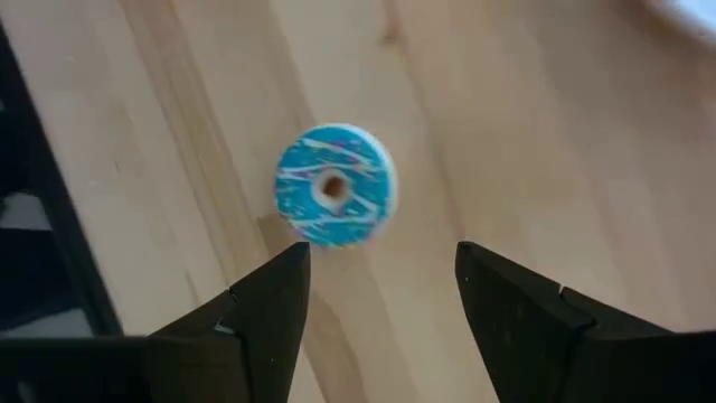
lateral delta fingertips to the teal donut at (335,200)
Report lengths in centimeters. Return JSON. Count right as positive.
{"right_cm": -1.9}
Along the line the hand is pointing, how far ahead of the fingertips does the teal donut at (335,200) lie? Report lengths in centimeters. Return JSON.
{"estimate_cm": 3.3}
